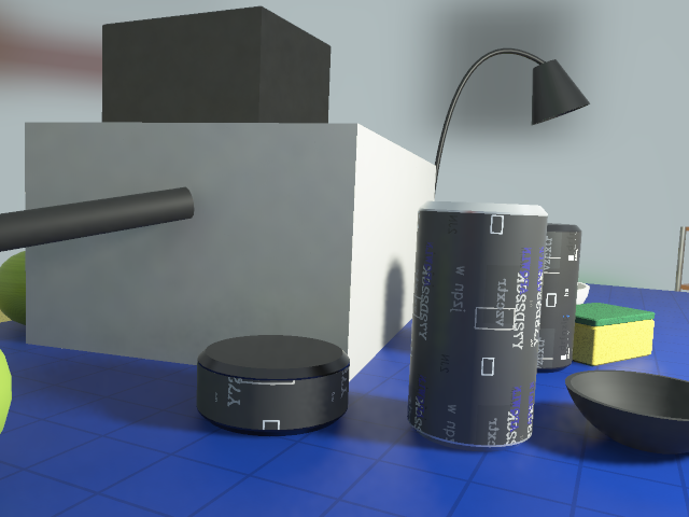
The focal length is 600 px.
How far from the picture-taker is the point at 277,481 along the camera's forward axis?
255mm

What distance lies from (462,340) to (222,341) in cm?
14.4

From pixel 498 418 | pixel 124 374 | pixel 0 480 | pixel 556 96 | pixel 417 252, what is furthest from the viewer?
pixel 556 96

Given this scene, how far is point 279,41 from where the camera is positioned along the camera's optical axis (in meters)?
1.70

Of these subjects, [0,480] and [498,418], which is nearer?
[0,480]

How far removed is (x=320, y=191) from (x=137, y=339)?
0.18m

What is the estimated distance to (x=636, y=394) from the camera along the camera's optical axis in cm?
35.4

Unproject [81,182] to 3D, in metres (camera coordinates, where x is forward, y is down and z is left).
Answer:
(0.443, -0.056, 0.194)

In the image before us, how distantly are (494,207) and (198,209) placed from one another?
0.717 ft

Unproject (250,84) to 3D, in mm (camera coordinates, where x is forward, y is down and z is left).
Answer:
(1642, -475, 258)

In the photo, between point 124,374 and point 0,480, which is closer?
point 0,480

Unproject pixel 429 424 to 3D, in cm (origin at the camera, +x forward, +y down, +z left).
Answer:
(30.2, 8.4, -4.3)

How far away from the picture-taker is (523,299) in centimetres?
29.0

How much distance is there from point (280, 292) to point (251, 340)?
55mm

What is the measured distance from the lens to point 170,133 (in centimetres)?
41.9

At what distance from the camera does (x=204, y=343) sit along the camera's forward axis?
42.4 cm

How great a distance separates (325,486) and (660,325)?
0.54 metres

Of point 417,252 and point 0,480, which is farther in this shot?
point 417,252

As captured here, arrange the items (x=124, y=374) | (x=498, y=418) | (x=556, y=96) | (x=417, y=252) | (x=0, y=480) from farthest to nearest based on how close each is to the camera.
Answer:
(x=556, y=96) > (x=124, y=374) > (x=417, y=252) > (x=498, y=418) > (x=0, y=480)

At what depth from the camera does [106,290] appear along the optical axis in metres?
0.44

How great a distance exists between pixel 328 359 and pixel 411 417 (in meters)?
0.05

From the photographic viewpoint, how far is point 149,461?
10.62 inches

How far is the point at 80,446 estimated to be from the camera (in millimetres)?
283
